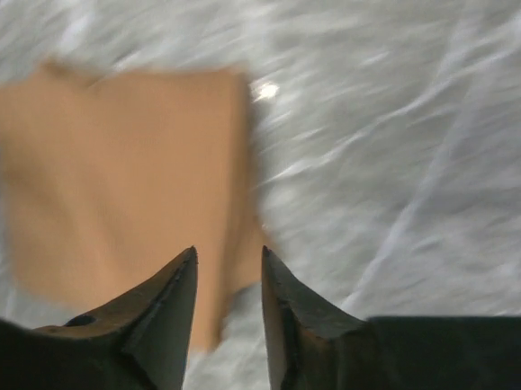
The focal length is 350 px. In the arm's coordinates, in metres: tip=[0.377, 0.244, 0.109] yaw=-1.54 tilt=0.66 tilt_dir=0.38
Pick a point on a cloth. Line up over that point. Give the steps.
Cloth: pixel (123, 168)
Where the gripper would land: (270, 205)
Gap right in the picture ≈ -0.092 m
Gap up in the picture ≈ 0.026 m
Picture right, in the arm's axes = (cos(yaw), sin(yaw)) = (cos(-1.54), sin(-1.54)) = (0.031, -1.000)
Picture up, in the arm's axes = (-sin(yaw), cos(yaw)) = (1.000, 0.031)
Move = gap right × picture right + gap up × picture up = -0.092 × (0.031, -1.000) + 0.026 × (1.000, 0.031) = (0.023, 0.093) m
Goal = tip + move = (0.377, 0.244) + (0.023, 0.093) = (0.400, 0.337) m
Distance to move = √(0.023² + 0.093²) = 0.096 m
Already lined up (within 0.02 m)? 0.096 ≥ 0.02, so no
